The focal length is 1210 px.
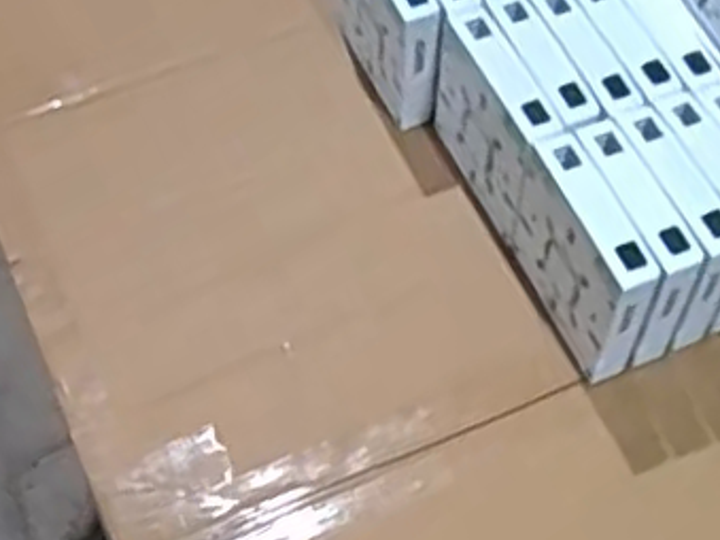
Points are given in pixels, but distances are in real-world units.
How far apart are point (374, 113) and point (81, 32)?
7.14 inches

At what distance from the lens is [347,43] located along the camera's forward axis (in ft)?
2.23

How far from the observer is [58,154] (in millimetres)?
661

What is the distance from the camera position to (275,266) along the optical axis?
2.078 ft

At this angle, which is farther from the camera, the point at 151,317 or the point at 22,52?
the point at 22,52

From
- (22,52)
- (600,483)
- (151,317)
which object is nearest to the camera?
(600,483)

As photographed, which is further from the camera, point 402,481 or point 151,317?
point 151,317

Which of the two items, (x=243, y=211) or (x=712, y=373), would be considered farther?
(x=243, y=211)

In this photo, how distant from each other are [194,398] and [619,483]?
20.3 cm

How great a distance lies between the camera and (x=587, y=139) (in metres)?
0.55

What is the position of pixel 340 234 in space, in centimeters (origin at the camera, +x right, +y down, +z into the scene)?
(-1.0, -1.9, 64.1)

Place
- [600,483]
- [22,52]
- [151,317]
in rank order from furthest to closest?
[22,52] > [151,317] > [600,483]

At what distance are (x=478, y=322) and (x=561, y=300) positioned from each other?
4.3cm

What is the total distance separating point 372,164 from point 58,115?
177mm

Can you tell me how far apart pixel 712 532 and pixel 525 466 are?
0.09 m

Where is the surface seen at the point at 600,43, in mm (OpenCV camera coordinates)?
(115, -108, 580)

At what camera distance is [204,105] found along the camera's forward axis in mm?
686

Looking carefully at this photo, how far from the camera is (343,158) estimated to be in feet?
2.17

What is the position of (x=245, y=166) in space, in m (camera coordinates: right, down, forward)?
(-0.063, -0.056, 0.666)

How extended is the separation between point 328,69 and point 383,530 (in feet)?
0.92

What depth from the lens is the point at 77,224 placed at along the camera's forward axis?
643mm

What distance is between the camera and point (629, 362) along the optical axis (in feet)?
1.89

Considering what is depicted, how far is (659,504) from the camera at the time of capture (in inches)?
21.24
